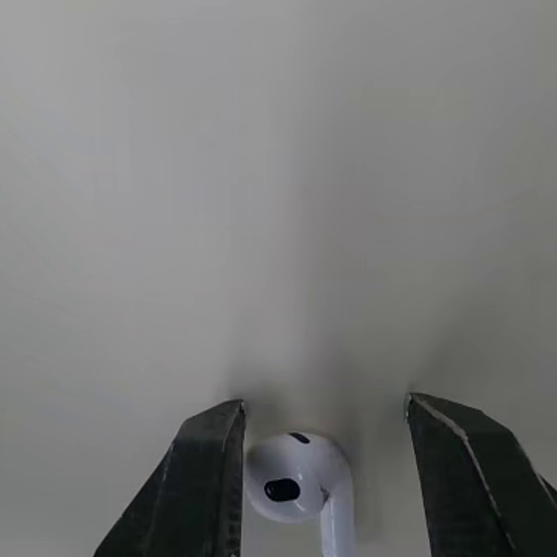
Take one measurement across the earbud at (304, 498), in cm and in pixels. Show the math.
Real size: about 1.8 cm
Endpoints: (251, 501), (353, 497)
Size in the image = sqrt((353 - 251)^2 + (501 - 497)^2) = 102 px
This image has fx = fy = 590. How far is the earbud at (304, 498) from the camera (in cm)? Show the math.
Distance = focal length * real size / size in the image = 590 * 1.8 / 102 = 10.4 cm
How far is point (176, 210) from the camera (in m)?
0.091
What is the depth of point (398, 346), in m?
0.098
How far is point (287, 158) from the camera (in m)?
0.088
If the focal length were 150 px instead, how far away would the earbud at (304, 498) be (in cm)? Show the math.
Distance = focal length * real size / size in the image = 150 * 1.8 / 102 = 2.6 cm
